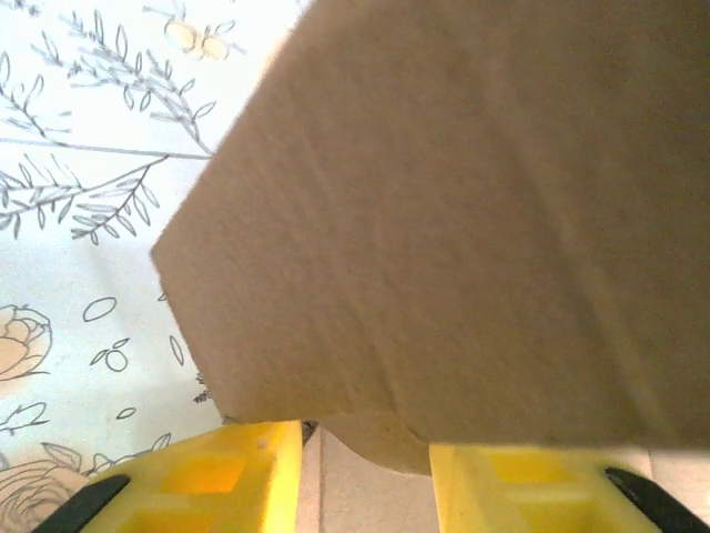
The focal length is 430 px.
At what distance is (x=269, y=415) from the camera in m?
0.088

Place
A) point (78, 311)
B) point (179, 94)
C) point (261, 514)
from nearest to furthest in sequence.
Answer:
1. point (261, 514)
2. point (78, 311)
3. point (179, 94)

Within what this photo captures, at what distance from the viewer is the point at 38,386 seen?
0.101 metres

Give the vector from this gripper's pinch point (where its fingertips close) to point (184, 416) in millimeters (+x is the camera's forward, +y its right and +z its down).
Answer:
(22, -49, 6)

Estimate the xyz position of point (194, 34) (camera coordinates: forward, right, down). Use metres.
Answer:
(0.134, -0.051, -0.072)

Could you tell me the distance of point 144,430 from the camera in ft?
0.364

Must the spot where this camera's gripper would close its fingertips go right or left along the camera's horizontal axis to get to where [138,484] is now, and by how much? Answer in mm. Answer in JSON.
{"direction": "left", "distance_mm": 34}

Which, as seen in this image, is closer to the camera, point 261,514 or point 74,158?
point 261,514

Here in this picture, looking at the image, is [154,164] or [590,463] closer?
[590,463]

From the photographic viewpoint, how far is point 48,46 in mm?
113

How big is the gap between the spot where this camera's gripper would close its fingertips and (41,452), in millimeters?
77

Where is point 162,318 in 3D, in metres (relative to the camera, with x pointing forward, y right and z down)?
(0.117, -0.053, 0.014)

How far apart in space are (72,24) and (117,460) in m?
0.116

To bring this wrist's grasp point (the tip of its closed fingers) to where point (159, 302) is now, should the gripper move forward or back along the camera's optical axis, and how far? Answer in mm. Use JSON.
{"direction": "forward", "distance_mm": 24}

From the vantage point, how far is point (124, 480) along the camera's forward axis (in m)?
0.063

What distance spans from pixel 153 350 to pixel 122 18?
96 mm

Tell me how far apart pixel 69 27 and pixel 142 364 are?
0.307 ft

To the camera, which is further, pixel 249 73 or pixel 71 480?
pixel 249 73

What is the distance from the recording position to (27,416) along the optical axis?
0.327 feet

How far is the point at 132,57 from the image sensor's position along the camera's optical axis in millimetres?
123

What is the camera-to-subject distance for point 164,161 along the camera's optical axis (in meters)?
0.124

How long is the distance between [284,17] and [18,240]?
11.0cm

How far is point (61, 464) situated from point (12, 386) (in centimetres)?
2.1

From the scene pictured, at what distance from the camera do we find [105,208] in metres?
0.114

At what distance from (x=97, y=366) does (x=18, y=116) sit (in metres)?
0.066

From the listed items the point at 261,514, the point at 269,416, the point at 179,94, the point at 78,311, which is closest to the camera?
the point at 261,514

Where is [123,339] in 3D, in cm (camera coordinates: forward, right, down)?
(11.2, -6.1, 1.9)
